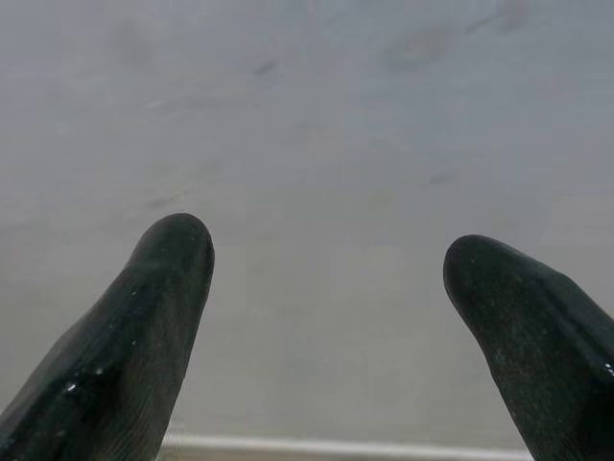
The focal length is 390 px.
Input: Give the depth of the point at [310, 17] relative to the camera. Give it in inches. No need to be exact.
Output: The point at [310, 17] has a depth from the camera of 17 inches.
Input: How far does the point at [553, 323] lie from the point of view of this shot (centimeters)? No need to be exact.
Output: Along the camera's viewing axis, the point at [553, 323] is 7 centimeters out.
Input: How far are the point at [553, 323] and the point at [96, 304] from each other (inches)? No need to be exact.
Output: distance from the point at [553, 323] to the point at [96, 304] is roughly 3 inches
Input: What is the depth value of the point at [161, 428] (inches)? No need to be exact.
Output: Along the camera's viewing axis, the point at [161, 428] is 3 inches out.
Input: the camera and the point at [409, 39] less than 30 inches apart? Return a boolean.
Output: True
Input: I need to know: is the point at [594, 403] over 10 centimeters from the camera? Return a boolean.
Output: False
